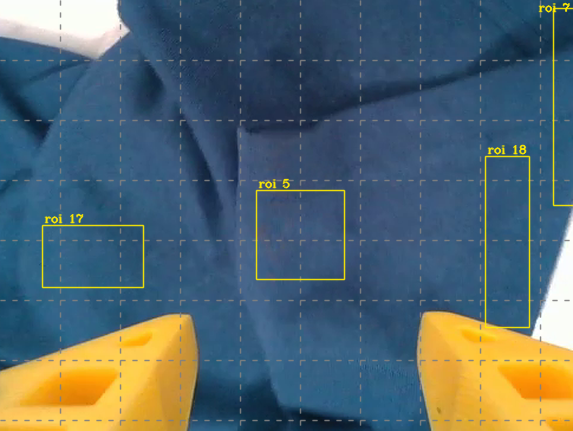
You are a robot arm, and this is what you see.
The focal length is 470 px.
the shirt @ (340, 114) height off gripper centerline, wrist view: 1.4 centimetres up
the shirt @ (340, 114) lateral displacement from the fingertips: 1.3 centimetres right
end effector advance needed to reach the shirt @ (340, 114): 8.9 centimetres
